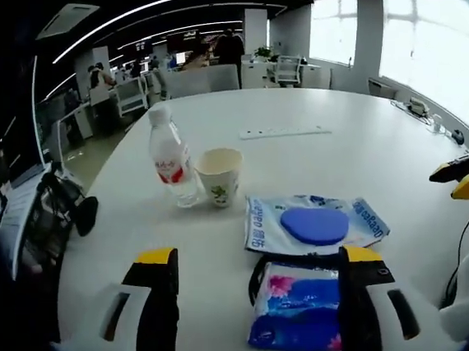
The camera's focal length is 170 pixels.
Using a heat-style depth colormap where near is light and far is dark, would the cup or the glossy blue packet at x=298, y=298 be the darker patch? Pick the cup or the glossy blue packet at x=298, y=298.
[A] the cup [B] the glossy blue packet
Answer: A
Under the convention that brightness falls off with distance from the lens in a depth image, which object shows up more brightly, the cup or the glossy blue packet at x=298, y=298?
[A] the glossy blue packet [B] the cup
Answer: A
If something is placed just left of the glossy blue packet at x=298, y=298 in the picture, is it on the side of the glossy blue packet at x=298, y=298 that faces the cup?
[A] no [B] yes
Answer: B
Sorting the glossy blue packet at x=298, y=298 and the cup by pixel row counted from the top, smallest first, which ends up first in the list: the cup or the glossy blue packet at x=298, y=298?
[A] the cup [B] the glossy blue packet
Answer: A
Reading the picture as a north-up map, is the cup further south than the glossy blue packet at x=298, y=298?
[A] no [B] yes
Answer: A
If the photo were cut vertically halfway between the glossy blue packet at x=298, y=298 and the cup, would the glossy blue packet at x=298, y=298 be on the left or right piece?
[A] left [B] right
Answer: B
